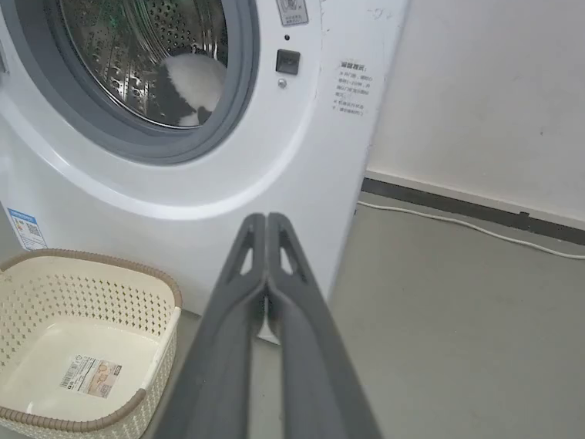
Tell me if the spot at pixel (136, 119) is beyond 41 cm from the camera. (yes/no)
yes
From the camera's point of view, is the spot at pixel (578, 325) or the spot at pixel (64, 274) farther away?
spot at pixel (578, 325)
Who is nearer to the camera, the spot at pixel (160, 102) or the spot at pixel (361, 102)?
spot at pixel (361, 102)
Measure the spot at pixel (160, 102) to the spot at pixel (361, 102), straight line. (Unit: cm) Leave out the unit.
45
